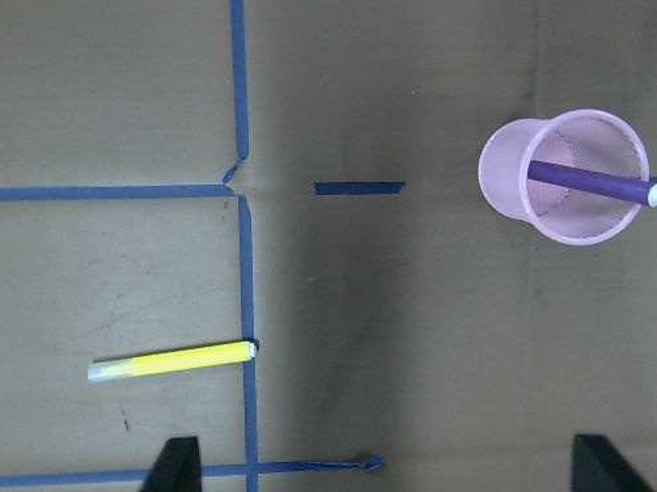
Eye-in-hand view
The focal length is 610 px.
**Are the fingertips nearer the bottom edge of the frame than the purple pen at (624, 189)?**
yes

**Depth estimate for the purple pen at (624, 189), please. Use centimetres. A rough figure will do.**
37

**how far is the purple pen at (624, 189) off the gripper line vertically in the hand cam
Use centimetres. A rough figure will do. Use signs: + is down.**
-6

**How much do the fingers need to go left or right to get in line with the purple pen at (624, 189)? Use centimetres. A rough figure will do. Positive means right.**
+16

